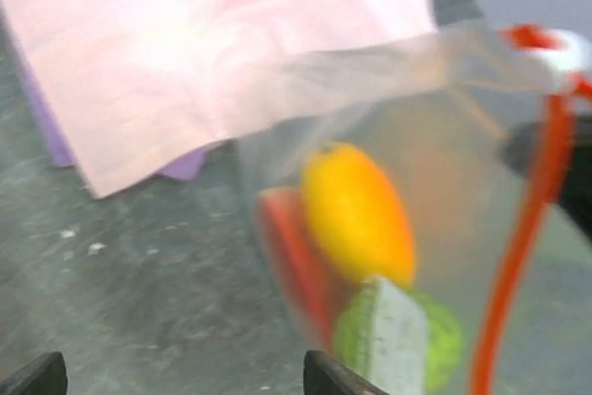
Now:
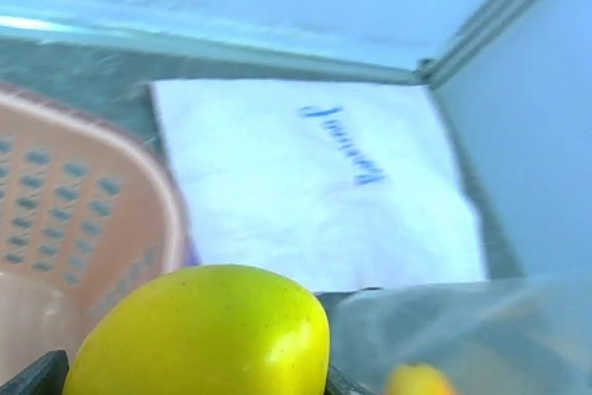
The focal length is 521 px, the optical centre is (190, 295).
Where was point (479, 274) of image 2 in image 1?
[438, 66]
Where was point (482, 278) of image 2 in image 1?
[442, 70]
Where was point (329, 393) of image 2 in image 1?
on the gripper
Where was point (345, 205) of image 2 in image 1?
[244, 22]
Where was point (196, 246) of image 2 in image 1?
[60, 124]
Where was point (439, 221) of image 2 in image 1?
[378, 10]
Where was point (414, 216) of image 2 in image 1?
[342, 12]
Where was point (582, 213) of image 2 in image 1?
out of view
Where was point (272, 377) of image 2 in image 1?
moved
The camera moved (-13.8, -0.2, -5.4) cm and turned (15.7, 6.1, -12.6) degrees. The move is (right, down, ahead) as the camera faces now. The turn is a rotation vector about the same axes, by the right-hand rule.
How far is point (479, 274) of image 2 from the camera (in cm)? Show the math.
In image 1: (438, 66)
Lens distortion: small
Corrected for the turn = (438, 66) rotated by (-15.7, -6.1, 12.6) degrees = (384, 273)
Parallax in x = 384 − 479 = -95 px
Pixels from centre = 384 − 190 = 194 px
Depth = (focal length × move right − pixels from centre × move ahead) ÷ parallax = (521 × (-13.8) − 194 × (-5.4)) ÷ (-95) = (-7189.8 − (-1047.6)) ÷ (-95) = -6142.2 ÷ (-95) = 64.7 cm
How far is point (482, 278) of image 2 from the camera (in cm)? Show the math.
In image 1: (442, 70)
Lens distortion: small
Corrected for the turn = (442, 70) rotated by (-15.7, -6.1, 12.6) degrees = (387, 277)
Parallax in x = 387 − 482 = -95 px
Pixels from centre = 387 − 190 = 197 px
Depth = (focal length × move right − pixels from centre × move ahead) ÷ parallax = (521 × (-13.8) − 197 × (-5.4)) ÷ (-95) = (-7189.8 − (-1063.8)) ÷ (-95) = -6126 ÷ (-95) = 64.5 cm
